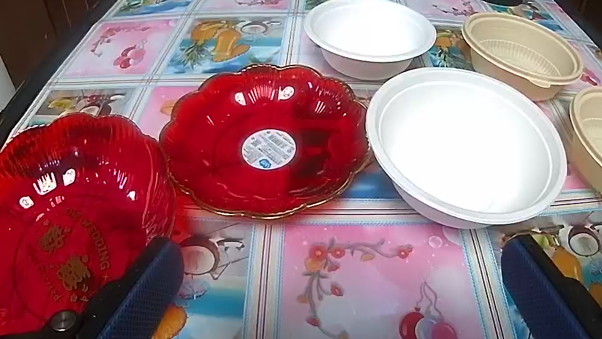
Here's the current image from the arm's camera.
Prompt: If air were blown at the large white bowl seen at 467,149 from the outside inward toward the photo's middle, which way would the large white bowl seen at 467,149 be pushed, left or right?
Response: left

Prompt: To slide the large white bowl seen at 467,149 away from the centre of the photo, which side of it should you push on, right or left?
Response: left

